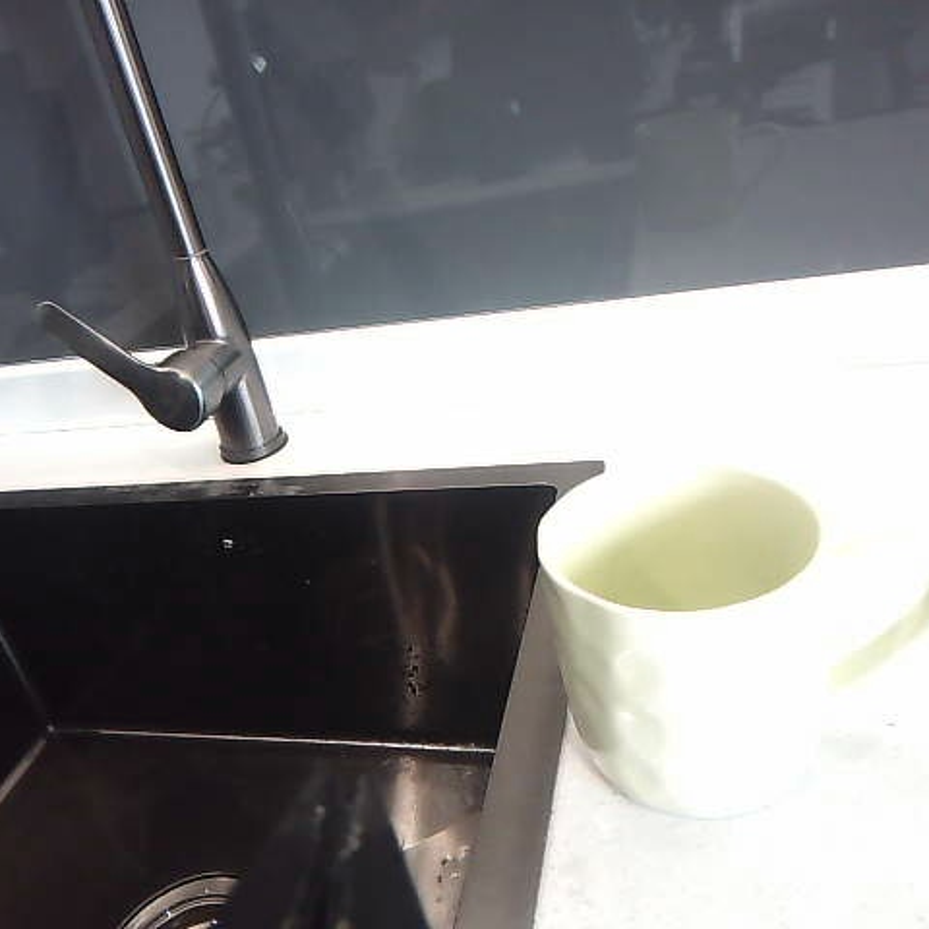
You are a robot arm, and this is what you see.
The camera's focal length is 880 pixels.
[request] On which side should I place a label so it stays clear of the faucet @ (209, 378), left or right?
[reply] right
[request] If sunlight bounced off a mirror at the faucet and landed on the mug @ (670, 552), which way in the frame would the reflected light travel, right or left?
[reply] right
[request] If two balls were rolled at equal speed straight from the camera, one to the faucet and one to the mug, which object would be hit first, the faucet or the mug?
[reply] the mug
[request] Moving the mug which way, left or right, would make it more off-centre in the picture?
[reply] right
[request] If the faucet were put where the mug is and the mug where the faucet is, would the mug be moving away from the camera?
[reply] yes
